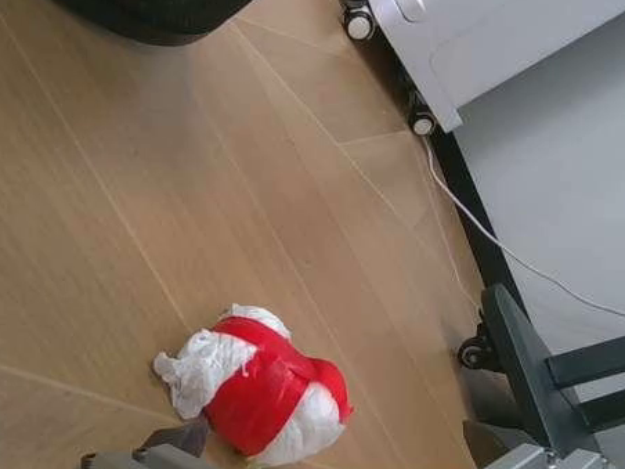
**Hey, how wide's the red-and-white wrapper?**
5.2 centimetres

**real length of the red-and-white wrapper?**
7.7 centimetres

